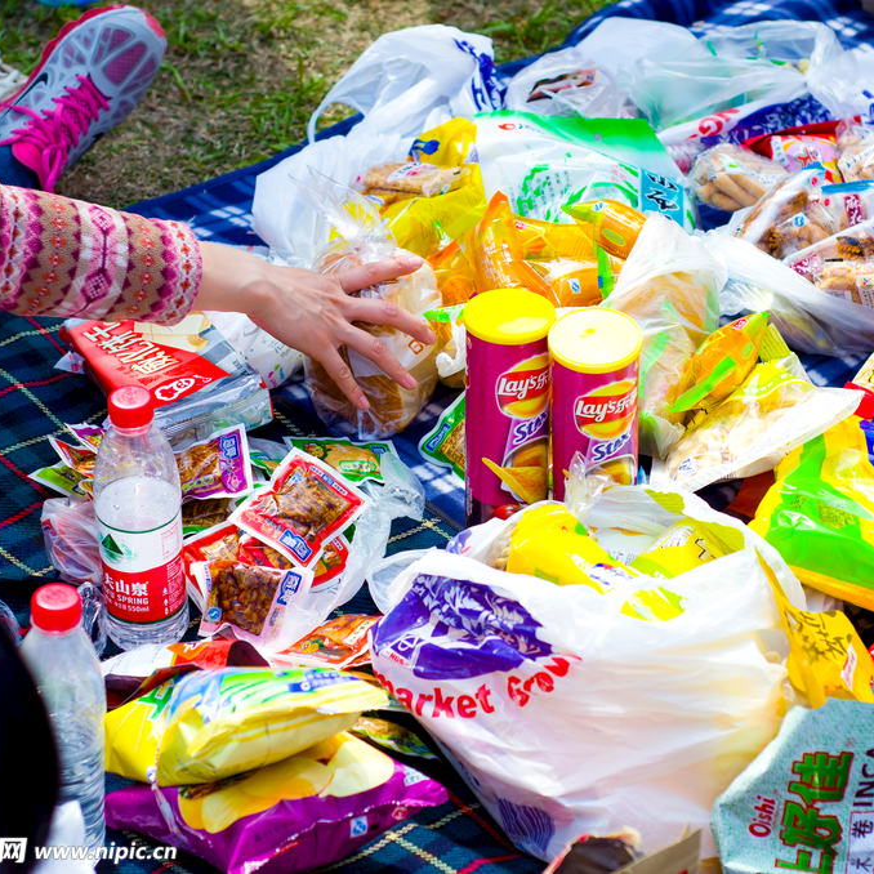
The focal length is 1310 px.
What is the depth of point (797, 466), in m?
1.16
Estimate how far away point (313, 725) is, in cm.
90.9
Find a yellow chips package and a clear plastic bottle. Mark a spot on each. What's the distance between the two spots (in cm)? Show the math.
Yellow chips package: pixel (231, 721), depth ≈ 89.0 cm
Clear plastic bottle: pixel (70, 699), depth ≈ 88.9 cm
Offset in the image plane ≈ 11.0 cm
Depth offset = 89.0 − 88.9 = 0.1 cm
Distance = √(offset in the image plane² + depth offset²) = √(11.0² + 0.1²) = 11.0 cm
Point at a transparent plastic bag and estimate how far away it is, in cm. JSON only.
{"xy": [411, 293], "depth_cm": 134.0}
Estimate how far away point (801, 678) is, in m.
0.94
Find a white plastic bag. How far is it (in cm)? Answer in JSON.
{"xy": [589, 681], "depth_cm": 92.5}
